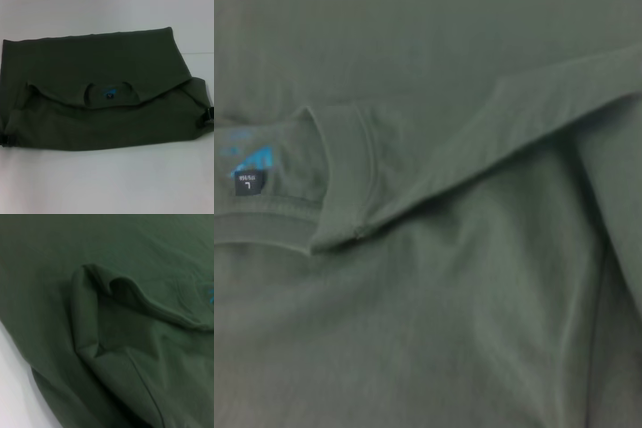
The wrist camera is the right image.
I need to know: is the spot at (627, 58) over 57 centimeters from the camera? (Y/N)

N

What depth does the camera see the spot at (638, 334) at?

~20.7 centimeters

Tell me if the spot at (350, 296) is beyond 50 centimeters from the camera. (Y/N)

N

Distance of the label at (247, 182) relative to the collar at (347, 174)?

~6.7 centimeters

